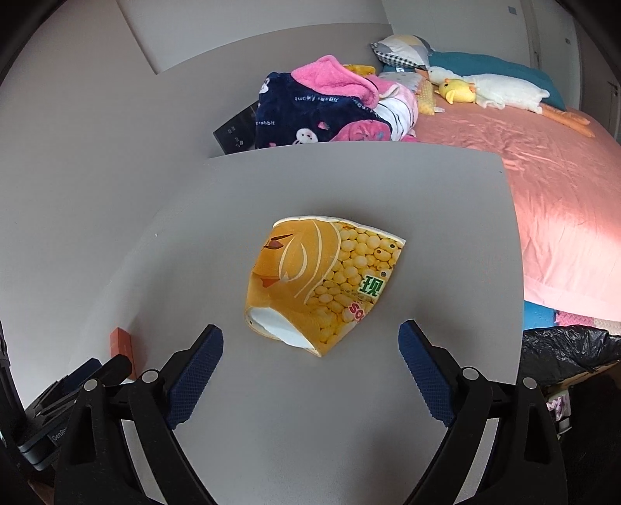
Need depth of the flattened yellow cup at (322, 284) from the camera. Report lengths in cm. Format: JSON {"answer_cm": 13.5}
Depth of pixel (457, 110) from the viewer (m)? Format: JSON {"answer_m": 0.781}
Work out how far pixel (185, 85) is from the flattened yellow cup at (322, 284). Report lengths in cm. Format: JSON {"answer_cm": 46.3}
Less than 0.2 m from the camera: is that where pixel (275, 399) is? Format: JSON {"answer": true}
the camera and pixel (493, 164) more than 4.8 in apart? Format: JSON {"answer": true}
